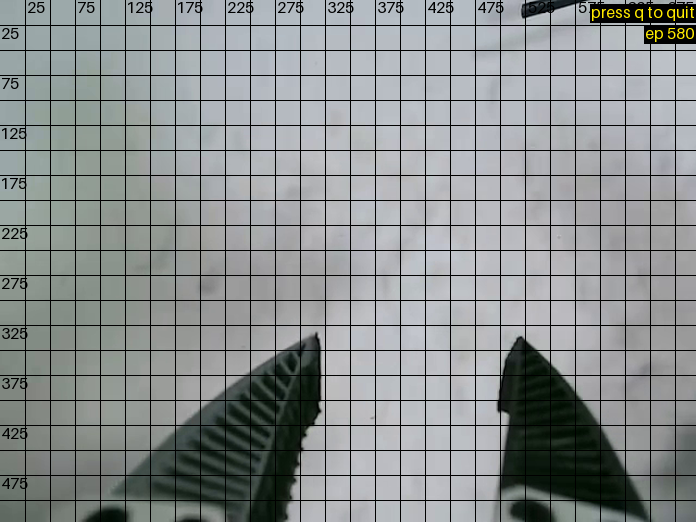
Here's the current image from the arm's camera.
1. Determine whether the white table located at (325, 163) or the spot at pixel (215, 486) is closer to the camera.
It looks like the spot at pixel (215, 486) is nearer.
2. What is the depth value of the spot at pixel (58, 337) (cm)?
Somewhere near 17.8 centimetres.
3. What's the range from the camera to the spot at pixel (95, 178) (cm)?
Maybe 18.2 centimetres.
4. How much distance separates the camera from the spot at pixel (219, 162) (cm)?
18.1 centimetres, roughly.
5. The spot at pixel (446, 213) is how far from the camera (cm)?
It's 17.7 centimetres away.
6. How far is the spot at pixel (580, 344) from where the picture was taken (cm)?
Roughly 17.3 centimetres.
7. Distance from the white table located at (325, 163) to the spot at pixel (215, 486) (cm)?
Looks like 12.2 centimetres.
